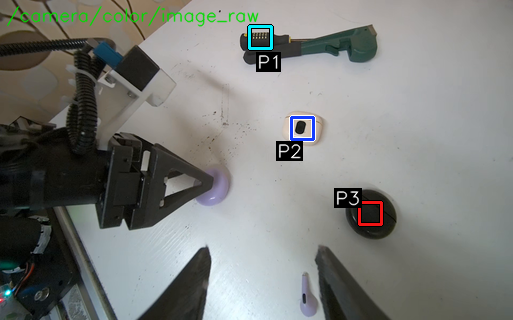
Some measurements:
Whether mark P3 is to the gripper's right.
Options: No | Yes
Yes
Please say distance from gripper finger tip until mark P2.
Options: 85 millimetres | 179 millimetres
179 millimetres
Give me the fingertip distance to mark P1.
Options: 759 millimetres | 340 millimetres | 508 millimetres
340 millimetres
